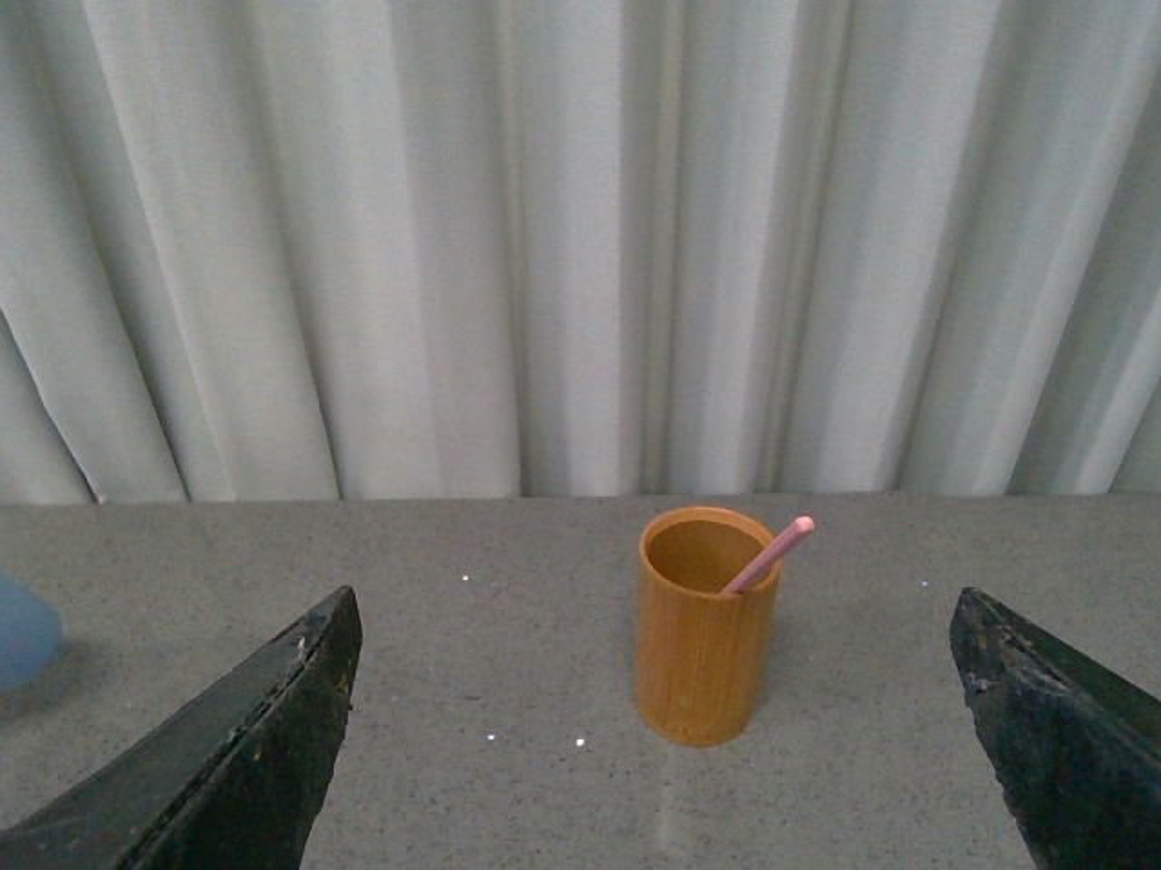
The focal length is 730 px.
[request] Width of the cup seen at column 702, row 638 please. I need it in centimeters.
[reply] 7.6 centimeters.
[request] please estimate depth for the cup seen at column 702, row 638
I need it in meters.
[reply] 0.398 meters.
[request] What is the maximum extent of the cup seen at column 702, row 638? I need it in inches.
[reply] 5.8 inches.
